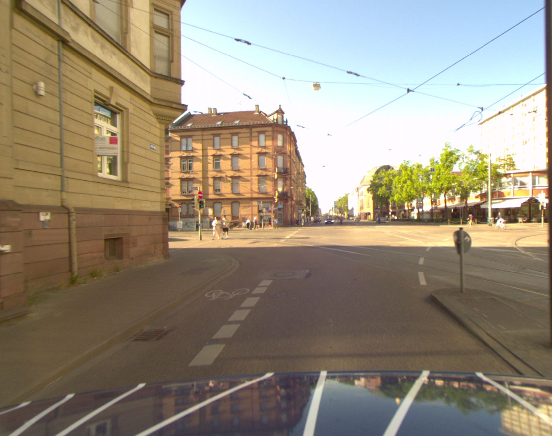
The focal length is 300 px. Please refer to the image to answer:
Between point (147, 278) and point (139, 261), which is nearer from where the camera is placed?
point (147, 278)

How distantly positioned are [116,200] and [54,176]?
6.99ft

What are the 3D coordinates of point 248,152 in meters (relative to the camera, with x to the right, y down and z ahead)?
(-3.91, -10.77, 50.83)

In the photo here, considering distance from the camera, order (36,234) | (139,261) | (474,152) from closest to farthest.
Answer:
1. (36,234)
2. (139,261)
3. (474,152)

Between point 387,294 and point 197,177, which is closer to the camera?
point 387,294

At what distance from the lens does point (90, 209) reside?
27.5ft

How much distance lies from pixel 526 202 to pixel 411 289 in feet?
154

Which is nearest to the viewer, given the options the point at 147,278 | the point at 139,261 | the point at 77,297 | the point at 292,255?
the point at 77,297

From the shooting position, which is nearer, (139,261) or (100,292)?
(100,292)

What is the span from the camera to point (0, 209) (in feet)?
17.1

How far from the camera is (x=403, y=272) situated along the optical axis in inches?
414

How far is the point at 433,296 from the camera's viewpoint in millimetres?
6880

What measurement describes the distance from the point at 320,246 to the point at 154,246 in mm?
7952

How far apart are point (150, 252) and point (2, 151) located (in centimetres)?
596

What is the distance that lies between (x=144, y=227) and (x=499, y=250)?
1804 centimetres

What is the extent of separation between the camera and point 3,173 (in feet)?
17.3

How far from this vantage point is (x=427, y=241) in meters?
24.8

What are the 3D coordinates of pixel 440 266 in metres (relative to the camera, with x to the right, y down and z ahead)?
(6.74, 1.97, 11.33)

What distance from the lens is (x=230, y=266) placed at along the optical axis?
35.4ft

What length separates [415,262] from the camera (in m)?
12.7

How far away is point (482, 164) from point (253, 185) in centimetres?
3728

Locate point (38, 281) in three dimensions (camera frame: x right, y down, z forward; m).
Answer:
(-4.52, 1.25, 6.77)

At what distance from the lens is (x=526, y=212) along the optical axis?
41426 millimetres
